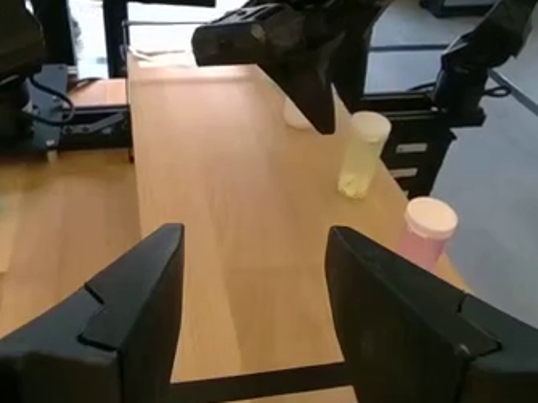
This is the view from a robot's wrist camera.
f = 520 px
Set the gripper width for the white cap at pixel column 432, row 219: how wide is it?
It's about 2.7 cm across.

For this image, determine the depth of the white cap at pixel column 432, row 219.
The white cap at pixel column 432, row 219 sits about 27.9 cm away.

